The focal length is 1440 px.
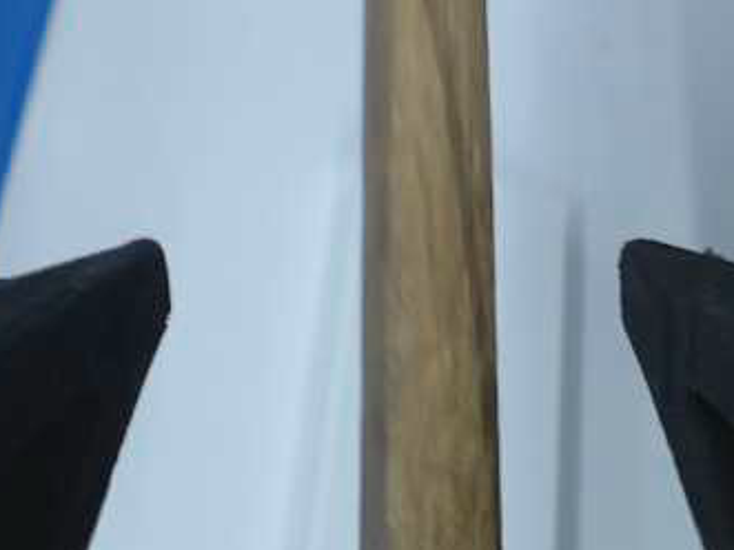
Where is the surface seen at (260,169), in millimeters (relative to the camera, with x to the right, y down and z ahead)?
(-27, -27, 368)

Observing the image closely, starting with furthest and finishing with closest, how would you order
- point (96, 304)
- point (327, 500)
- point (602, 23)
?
point (602, 23)
point (327, 500)
point (96, 304)

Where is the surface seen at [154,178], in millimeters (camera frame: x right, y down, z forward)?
(-53, -24, 359)

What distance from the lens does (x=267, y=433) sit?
34.0cm

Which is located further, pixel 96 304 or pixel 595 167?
pixel 595 167

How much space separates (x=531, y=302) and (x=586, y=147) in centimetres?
5.7

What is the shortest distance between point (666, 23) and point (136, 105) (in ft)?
0.530

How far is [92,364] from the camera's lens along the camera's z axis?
13.0cm

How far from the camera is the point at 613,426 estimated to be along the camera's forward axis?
364mm

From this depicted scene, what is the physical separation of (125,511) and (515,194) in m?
0.128

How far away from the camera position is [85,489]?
0.134m

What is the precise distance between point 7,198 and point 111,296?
22.1 cm

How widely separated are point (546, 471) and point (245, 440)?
7.2 cm

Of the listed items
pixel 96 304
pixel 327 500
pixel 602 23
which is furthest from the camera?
pixel 602 23

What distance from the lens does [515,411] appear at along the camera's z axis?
0.349 metres

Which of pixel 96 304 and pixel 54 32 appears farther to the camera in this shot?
pixel 54 32

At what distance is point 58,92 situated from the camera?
1.187 feet

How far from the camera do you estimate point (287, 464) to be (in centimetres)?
33.7

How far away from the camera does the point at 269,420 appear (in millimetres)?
341

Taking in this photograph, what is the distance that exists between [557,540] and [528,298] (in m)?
0.060

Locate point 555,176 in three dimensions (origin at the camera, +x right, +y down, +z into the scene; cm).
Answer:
(5.1, -2.7, 38.8)

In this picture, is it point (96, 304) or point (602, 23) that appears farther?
point (602, 23)

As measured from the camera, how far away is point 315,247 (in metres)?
0.363
